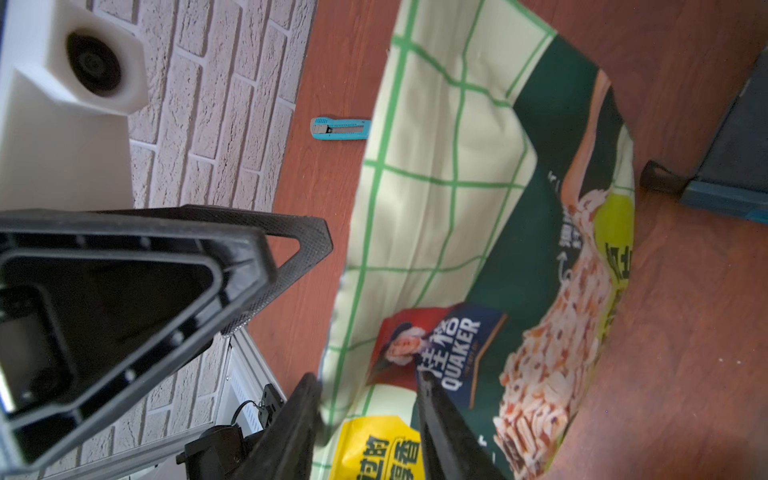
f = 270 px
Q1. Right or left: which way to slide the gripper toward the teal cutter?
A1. Left

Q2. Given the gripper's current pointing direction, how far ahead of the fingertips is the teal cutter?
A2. 15.6 inches

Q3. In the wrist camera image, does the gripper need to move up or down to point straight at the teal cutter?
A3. Up

